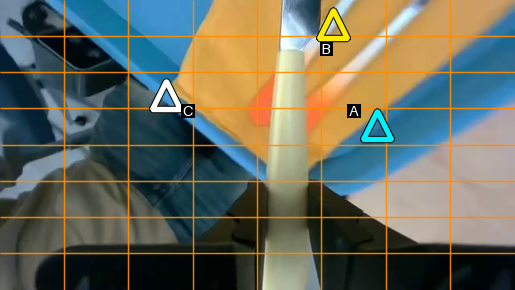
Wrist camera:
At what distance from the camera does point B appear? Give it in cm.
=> roughly 14.1 centimetres
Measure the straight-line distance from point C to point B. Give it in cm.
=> roughly 12.8 centimetres
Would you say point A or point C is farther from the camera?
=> point C
